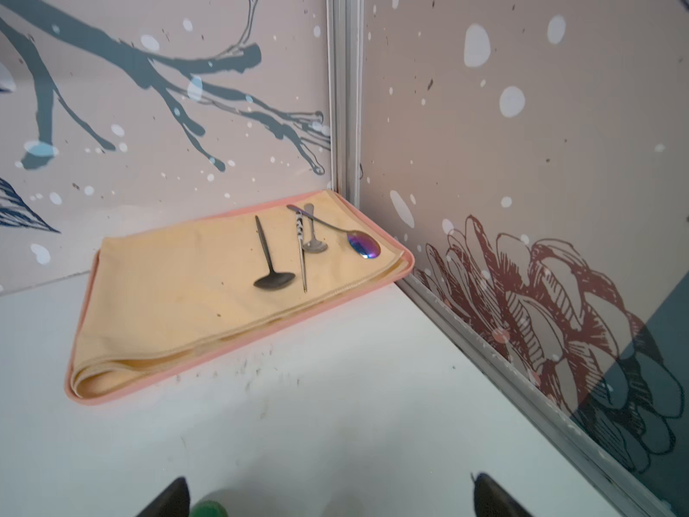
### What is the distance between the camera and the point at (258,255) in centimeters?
36.3 centimeters

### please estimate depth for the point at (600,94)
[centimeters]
19.7 centimeters

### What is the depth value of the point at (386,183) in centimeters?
44.6 centimeters

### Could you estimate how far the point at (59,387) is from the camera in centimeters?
23.5 centimeters

